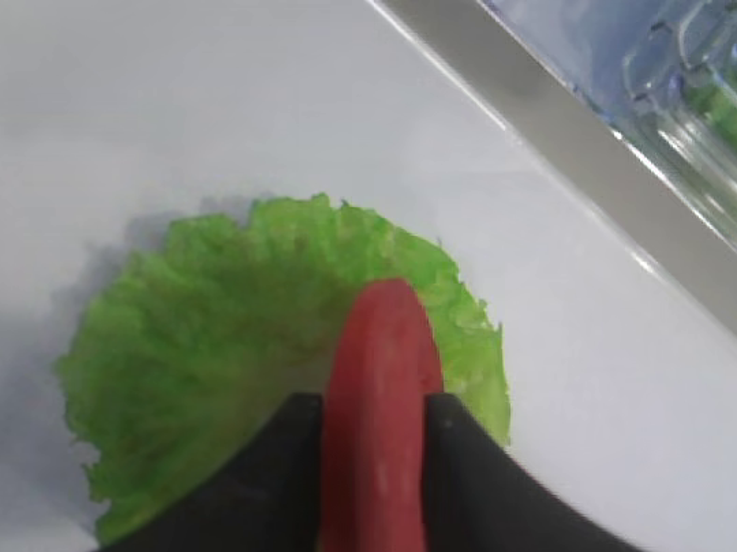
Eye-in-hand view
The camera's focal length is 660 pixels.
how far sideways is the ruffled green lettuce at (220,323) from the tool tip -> left 4.1 centimetres
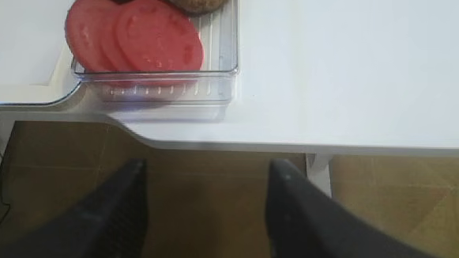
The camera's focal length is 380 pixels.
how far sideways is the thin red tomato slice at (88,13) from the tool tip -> left 9.6 centimetres
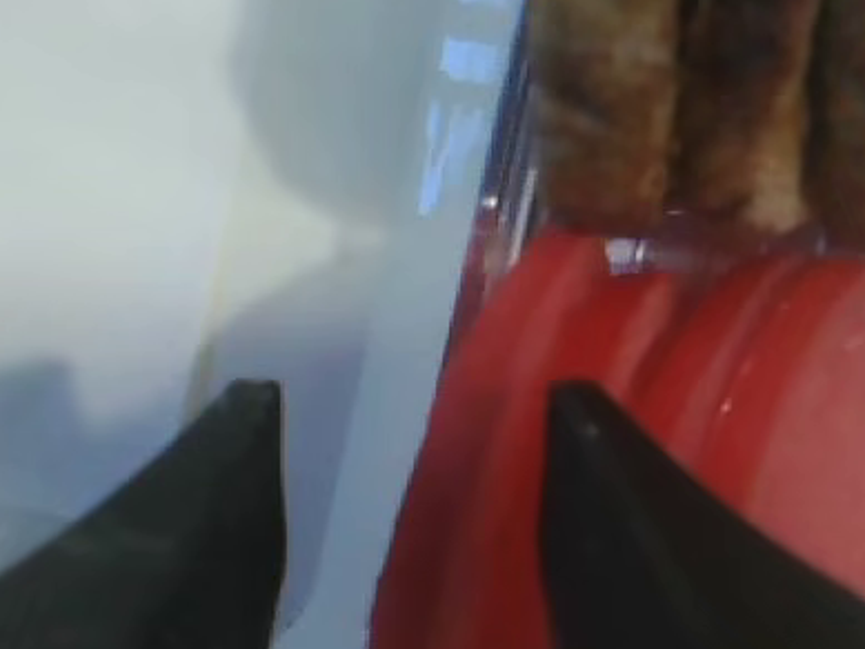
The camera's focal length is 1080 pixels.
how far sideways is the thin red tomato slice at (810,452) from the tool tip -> right 5.8 centimetres
